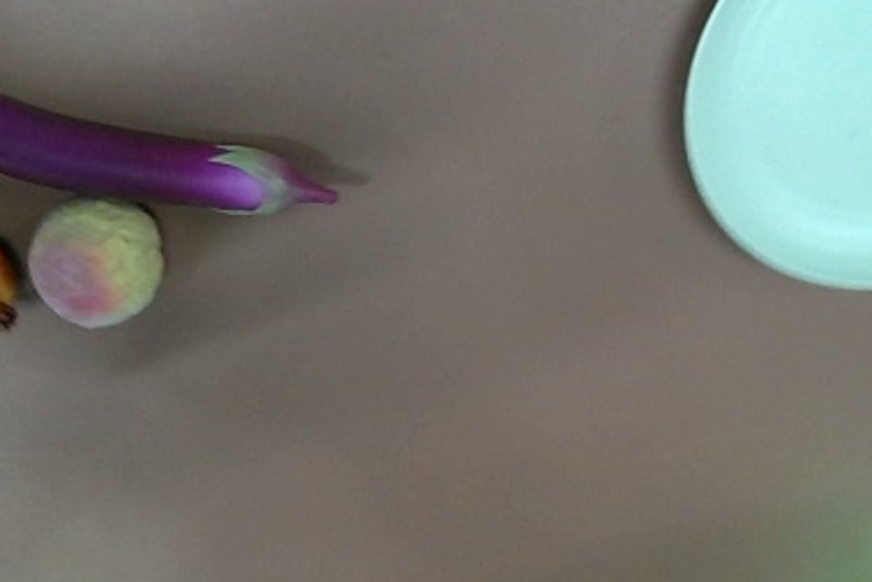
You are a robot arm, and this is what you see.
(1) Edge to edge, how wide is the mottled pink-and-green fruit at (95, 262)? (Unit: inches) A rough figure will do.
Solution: ~3 inches
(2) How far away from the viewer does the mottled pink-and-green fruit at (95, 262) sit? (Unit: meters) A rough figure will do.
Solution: ~0.50 meters
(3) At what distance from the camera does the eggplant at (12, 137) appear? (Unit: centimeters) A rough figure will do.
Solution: ~49 centimeters
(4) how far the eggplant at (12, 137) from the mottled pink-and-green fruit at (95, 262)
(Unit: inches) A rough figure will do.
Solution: ~3 inches
